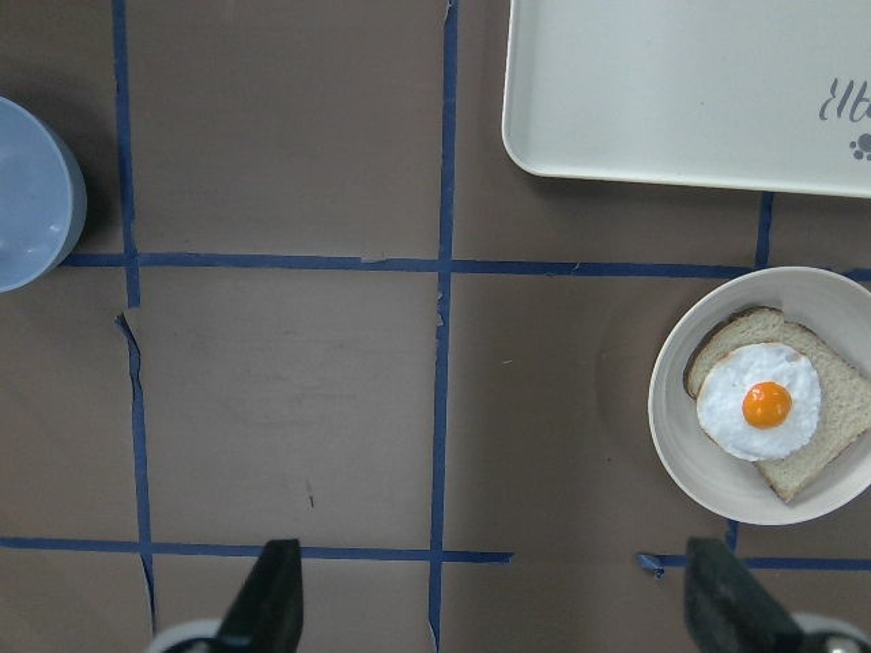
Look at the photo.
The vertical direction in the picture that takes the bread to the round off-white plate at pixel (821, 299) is up.
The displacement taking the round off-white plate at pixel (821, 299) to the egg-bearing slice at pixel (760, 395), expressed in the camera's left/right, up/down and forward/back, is 0.050 m to the left, 0.070 m down and 0.008 m back.
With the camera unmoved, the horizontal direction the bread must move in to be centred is left.
